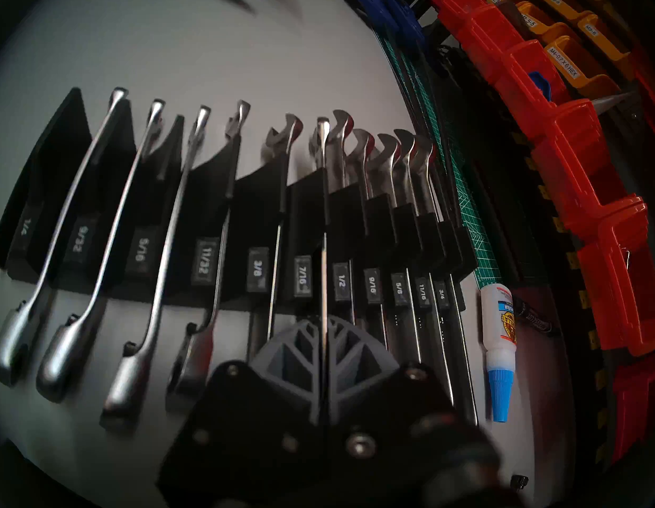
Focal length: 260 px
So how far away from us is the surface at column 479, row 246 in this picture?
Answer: 10.0 inches
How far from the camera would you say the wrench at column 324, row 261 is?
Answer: 4.3 inches
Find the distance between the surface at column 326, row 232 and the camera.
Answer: 4.5 inches
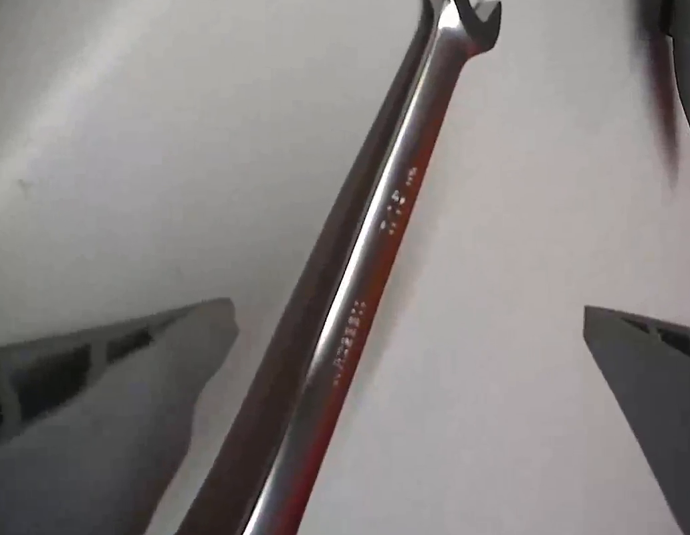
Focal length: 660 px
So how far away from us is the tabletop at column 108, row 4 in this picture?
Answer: 3.7 inches
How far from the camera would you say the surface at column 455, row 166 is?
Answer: 6.0 inches
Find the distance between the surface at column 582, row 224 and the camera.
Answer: 7.9 inches
